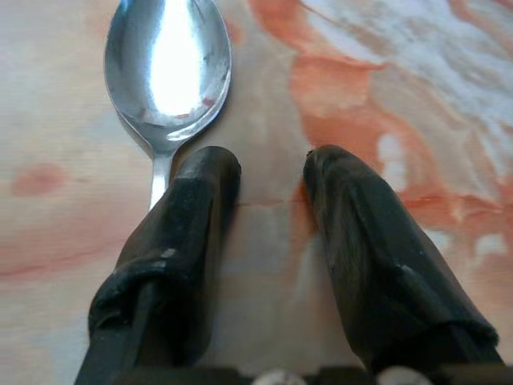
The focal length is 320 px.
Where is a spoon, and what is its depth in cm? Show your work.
Location: (168, 51)
Endpoints: (114, 104), (222, 104)
Size in the image = 222 - 114 = 108 px
Physical size ~ 3.6 cm
Distance = focal length * physical size / size in the image = 320 * 3.6 / 108 = 10.7 cm
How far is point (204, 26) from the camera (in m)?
0.12
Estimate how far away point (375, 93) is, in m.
0.14
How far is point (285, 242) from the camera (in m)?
0.10
